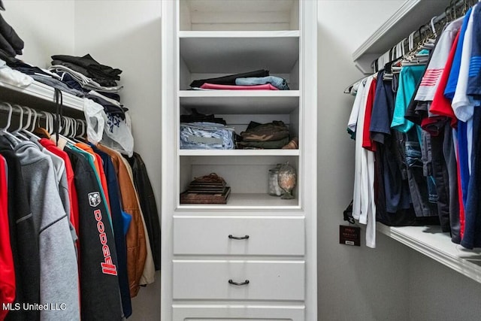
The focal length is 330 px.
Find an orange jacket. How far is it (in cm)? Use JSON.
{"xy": [134, 224], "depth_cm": 158.4}
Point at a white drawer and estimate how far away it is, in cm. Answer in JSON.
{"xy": [240, 274], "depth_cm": 142.3}
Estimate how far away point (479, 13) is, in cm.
92.9
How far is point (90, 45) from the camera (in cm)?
189.6
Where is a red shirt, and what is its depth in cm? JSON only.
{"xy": [69, 180], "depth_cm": 116.1}
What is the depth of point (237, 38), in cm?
146.5
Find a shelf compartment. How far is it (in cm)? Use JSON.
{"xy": [246, 202], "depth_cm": 156.3}
